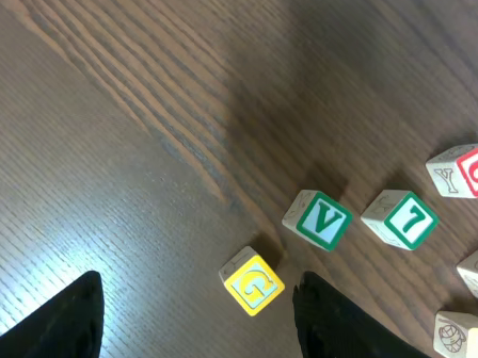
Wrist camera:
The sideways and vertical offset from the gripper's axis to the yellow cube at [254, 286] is 0.04 m right and 0.09 m down.
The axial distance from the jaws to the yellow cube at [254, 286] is 0.10 m.
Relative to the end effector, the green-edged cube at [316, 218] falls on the right.
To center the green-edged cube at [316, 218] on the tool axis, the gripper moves 0.08 m right and 0.06 m down.
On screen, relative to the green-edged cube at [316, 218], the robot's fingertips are lower.
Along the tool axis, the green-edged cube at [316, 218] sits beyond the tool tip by 0.12 m.
